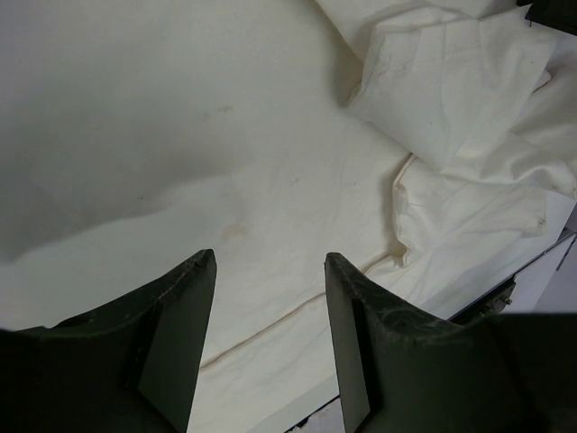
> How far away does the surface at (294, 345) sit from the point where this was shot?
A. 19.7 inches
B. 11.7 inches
B. 11.7 inches
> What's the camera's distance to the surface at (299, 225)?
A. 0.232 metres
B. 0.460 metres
A. 0.232 metres
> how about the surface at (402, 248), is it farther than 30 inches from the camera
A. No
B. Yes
A. No
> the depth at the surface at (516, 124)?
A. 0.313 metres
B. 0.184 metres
A. 0.313 metres
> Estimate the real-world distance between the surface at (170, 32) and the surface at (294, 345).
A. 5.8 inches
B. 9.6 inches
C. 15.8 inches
B. 9.6 inches
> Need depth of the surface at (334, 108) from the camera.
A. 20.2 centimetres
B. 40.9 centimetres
A. 20.2 centimetres
